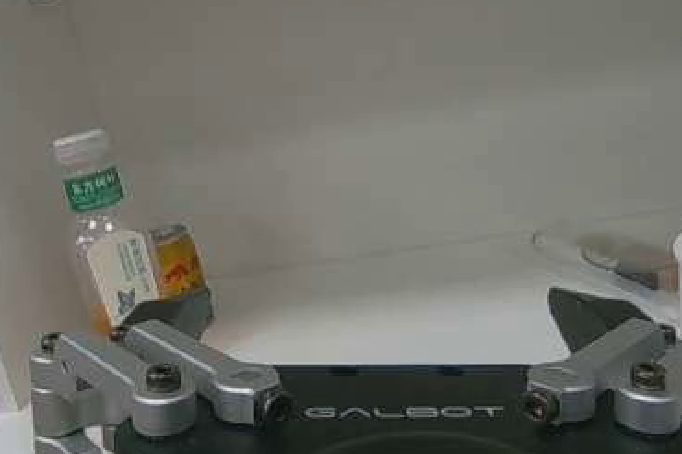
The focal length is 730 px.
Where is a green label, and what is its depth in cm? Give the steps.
Location: (93, 191)
Opposite edges: (69, 198), (120, 183)
Size in the image = √((120 − 69)² + (198 − 183)²) = 53 px
Real size ≈ 3.8 cm
Depth = focal length × real size / size in the image = 730 × 3.8 / 53 = 52.3 cm
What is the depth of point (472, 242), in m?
0.697
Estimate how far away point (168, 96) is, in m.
0.731
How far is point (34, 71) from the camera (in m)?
0.659
